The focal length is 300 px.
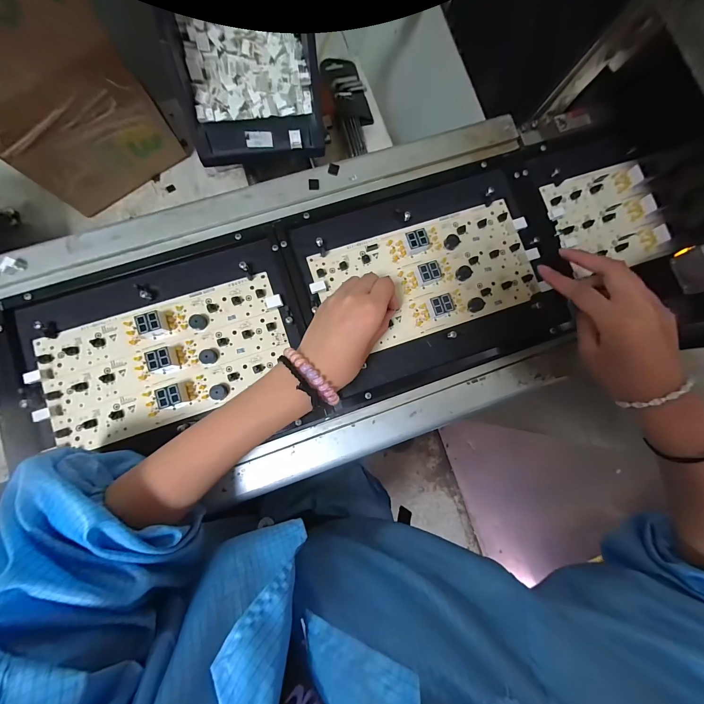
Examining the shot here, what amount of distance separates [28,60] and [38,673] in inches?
18.85

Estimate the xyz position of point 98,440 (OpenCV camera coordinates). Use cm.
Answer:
(-26.8, 9.4, 31.4)

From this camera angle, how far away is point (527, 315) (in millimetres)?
345

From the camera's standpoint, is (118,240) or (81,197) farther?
(81,197)

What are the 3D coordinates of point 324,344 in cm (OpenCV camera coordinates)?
(-2.4, -0.7, 26.3)

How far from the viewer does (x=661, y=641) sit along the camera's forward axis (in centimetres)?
21.9

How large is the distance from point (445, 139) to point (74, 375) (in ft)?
1.667

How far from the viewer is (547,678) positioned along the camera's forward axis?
0.615ft

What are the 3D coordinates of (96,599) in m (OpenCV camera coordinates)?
(-0.158, 0.153, 0.184)

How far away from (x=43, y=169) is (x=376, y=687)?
597 millimetres

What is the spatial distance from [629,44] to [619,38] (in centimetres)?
1.3

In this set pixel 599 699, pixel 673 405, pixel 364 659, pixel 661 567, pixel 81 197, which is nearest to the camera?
pixel 364 659

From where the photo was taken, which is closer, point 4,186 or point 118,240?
point 118,240

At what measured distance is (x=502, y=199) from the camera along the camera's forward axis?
37.2 centimetres

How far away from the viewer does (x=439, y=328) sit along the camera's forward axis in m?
0.349

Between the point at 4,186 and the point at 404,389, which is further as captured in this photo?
the point at 4,186

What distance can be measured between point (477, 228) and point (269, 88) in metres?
0.301

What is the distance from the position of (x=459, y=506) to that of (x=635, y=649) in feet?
3.088

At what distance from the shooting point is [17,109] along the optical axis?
30.5 cm

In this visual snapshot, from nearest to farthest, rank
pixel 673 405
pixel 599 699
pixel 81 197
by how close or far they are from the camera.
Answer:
pixel 599 699
pixel 673 405
pixel 81 197

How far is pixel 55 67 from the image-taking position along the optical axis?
0.296 meters

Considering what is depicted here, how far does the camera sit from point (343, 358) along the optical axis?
26.0 centimetres

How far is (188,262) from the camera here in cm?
34.6
